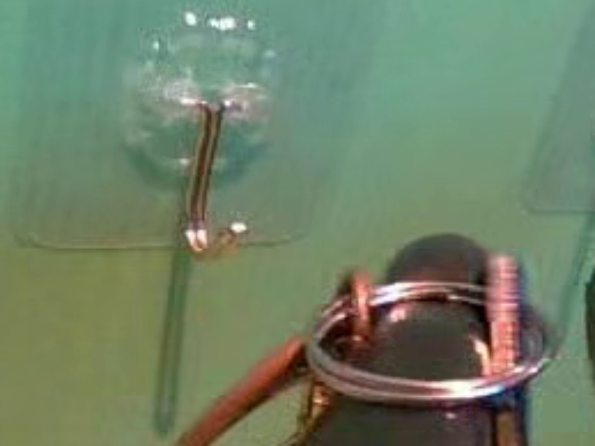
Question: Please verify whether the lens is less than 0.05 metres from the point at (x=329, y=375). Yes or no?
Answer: no

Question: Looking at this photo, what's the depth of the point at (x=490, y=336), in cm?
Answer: around 8.0 centimetres

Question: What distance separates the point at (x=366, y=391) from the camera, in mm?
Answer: around 73 millimetres

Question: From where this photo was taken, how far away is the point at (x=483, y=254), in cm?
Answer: around 9.3 centimetres

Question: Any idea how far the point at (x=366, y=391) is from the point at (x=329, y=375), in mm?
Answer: around 4 millimetres

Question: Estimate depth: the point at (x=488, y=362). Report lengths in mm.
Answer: around 76 millimetres

